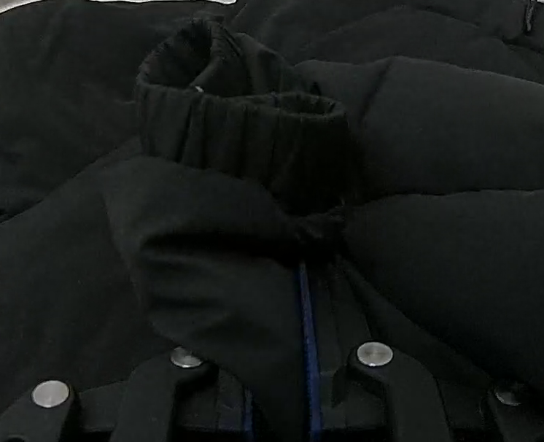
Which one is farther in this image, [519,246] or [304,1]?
[304,1]

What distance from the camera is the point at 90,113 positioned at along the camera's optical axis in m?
0.200

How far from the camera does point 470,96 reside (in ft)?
0.334

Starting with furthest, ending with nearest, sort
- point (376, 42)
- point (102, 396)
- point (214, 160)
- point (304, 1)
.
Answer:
point (304, 1) > point (376, 42) > point (214, 160) > point (102, 396)

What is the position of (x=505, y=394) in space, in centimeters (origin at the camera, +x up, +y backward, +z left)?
(-3.5, -7.2, -4.3)

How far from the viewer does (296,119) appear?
0.315ft

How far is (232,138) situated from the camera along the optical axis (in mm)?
98

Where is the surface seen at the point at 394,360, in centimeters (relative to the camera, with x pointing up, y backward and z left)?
(-2.7, -8.0, -2.3)

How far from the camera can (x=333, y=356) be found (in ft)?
0.281

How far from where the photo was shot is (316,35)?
21.2 cm

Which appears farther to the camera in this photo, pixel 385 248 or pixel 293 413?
pixel 385 248

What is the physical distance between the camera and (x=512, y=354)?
77 millimetres

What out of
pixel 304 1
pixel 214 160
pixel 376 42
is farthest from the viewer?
pixel 304 1

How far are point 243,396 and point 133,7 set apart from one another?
0.784 ft

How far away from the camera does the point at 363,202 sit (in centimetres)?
11.1

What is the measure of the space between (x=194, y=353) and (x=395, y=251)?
0.163 ft

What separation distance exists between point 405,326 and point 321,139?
4.7 cm

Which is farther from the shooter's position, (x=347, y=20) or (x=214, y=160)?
(x=347, y=20)

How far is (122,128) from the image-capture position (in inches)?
7.64

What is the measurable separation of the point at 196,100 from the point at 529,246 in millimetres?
79

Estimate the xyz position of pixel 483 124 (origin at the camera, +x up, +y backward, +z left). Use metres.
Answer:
(0.022, -0.099, -0.052)

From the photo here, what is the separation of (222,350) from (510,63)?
0.196 metres

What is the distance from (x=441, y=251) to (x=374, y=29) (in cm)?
15.6
